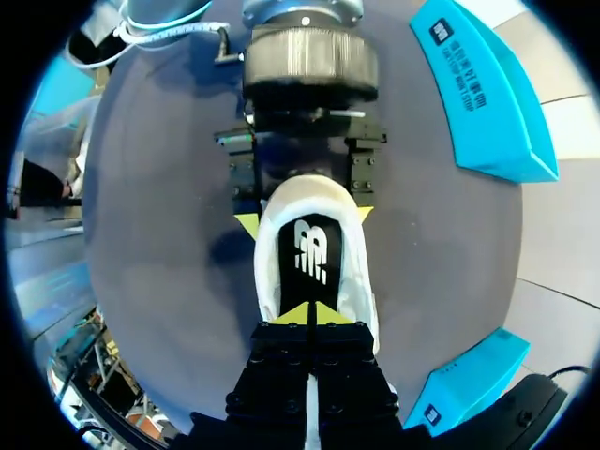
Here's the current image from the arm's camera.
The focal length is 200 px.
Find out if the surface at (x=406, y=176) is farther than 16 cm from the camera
yep
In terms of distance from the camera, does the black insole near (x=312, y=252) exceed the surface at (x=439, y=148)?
nope
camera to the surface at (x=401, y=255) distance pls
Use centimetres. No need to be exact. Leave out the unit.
24
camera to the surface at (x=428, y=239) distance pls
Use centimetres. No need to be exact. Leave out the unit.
24
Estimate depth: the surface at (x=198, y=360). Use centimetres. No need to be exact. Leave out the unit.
21
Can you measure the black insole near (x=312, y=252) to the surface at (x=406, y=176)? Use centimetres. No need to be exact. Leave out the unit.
16
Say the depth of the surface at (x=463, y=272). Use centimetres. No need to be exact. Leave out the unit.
26
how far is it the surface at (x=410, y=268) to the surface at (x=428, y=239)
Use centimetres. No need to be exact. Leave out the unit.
5
